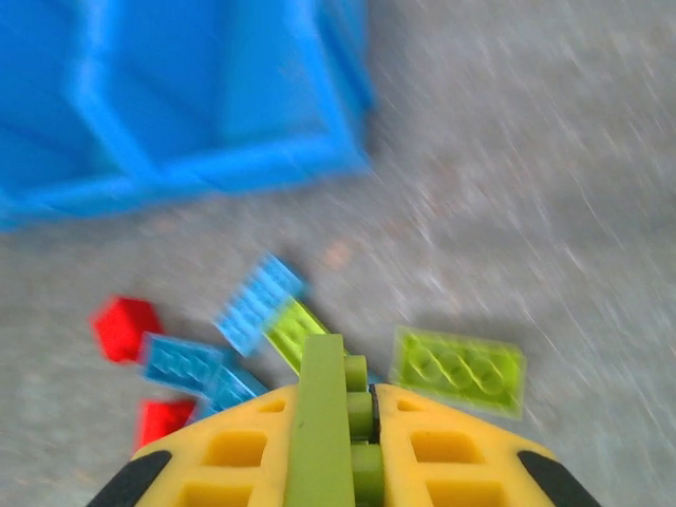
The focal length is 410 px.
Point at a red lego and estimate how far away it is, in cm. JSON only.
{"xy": [120, 324], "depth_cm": 30.1}
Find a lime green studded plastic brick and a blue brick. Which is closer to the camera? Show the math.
Lime green studded plastic brick: at (475, 372), depth ≈ 21.7 cm
Blue brick: at (270, 287), depth ≈ 27.6 cm
Depths: 21.7 < 27.6
Answer: lime green studded plastic brick
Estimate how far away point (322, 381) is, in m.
0.081
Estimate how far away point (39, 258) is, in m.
0.403
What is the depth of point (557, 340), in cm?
22.4
